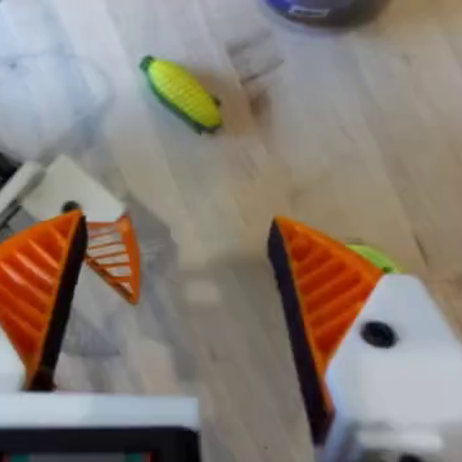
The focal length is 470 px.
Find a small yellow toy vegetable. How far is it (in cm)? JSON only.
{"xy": [179, 90], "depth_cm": 43.6}
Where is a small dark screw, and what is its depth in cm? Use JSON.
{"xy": [379, 334], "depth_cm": 12.8}
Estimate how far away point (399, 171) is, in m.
0.439
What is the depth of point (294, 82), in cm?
45.6
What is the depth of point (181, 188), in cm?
46.1
